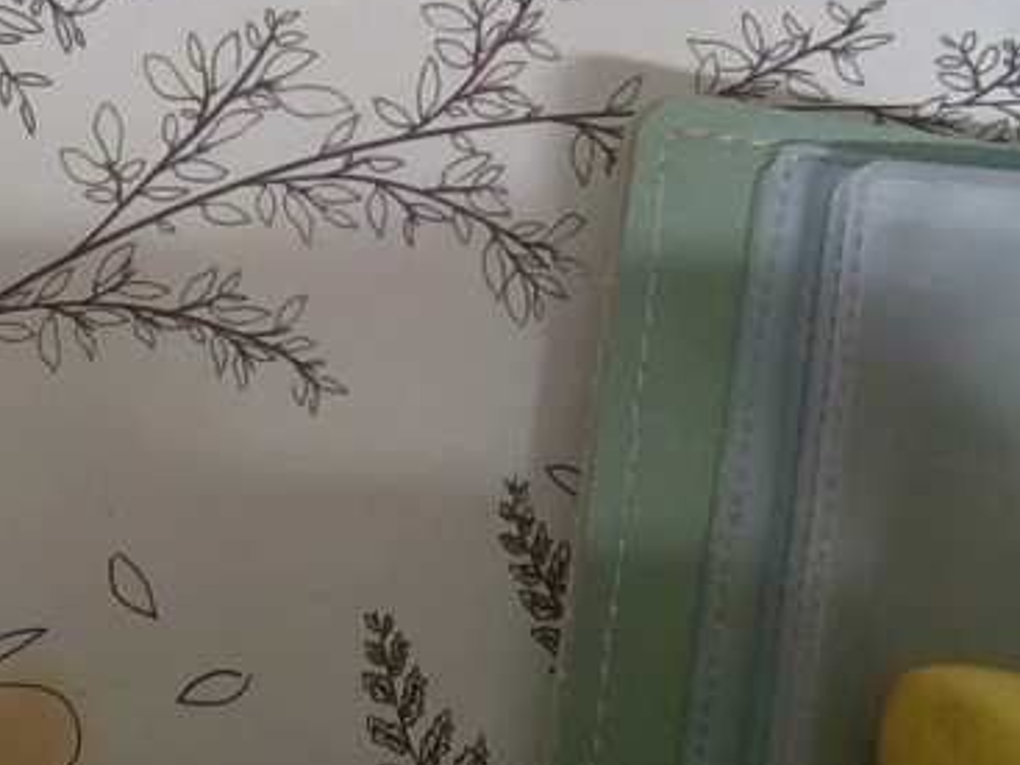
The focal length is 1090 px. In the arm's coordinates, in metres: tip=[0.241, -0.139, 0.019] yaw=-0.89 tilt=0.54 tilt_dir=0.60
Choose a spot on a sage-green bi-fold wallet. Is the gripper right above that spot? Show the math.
Sage-green bi-fold wallet: pixel (943, 399)
Spot straight below the gripper: (422, 690)
Error right in the picture ≈ 0.045 m
Error up in the picture ≈ 0.027 m
Picture right, in the arm's axes = (cos(yaw), sin(yaw)) = (cos(-0.89), sin(-0.89)) = (0.629, -0.777)
Picture up, in the arm's axes = (-sin(yaw), cos(yaw)) = (0.777, 0.629)
Move = error right × picture right + error up × picture up = 0.045 × (0.629, -0.777) + 0.027 × (0.777, 0.629) = (0.049, -0.018) m
Goal = tip + move = (0.241, -0.139) + (0.049, -0.018) = (0.290, -0.157) m
Length of the move = √(0.049² + (-0.018)²) = 0.052 m
Lined up (within 0.02 m)? 0.052 ≥ 0.02, so no
